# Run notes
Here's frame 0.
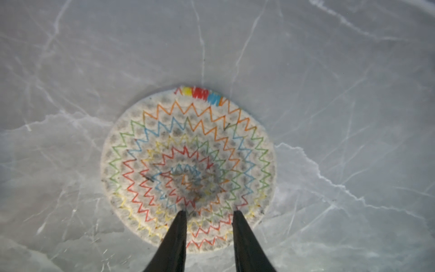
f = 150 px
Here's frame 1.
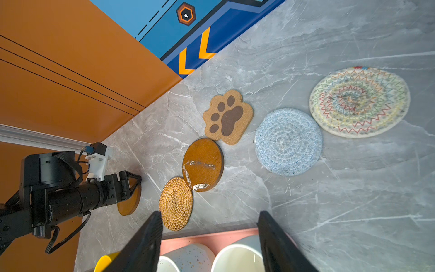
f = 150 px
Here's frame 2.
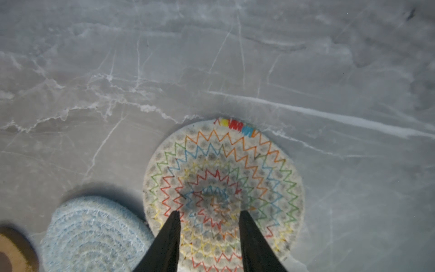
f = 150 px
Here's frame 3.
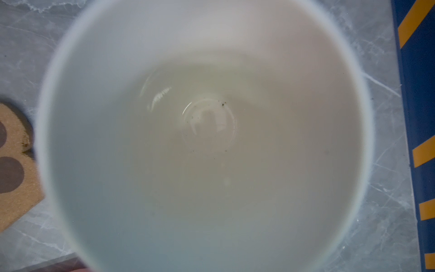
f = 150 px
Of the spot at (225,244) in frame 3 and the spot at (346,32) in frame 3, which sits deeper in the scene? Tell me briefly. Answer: My answer is the spot at (346,32) in frame 3.
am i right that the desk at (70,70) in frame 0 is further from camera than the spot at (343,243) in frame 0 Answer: No
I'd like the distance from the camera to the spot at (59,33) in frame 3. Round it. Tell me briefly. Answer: Around 14 cm.
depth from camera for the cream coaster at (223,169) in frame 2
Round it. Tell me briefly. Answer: Close to 10 cm.
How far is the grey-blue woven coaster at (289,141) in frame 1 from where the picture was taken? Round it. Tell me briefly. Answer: The grey-blue woven coaster at (289,141) in frame 1 sits about 25 cm away.
